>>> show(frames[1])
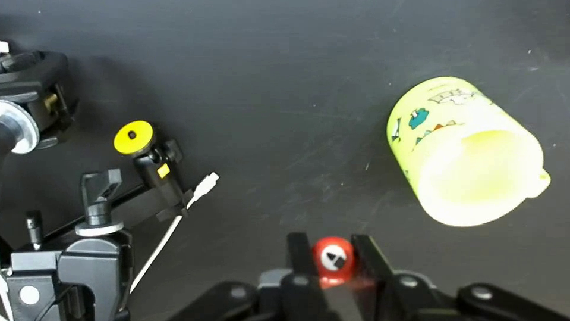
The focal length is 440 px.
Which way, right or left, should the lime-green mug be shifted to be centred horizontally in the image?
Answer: left
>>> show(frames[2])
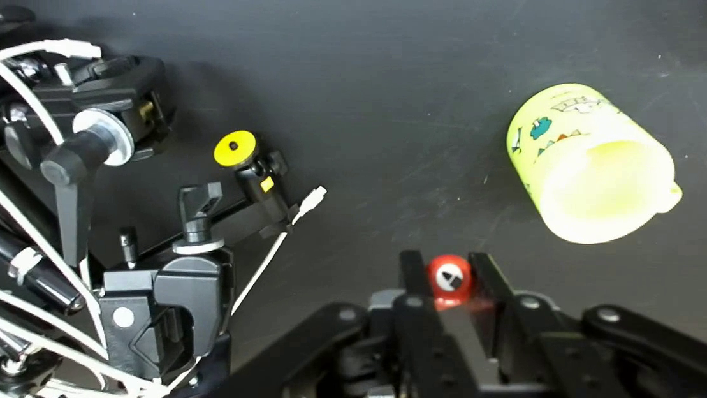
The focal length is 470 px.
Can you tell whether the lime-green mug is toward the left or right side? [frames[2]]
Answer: right
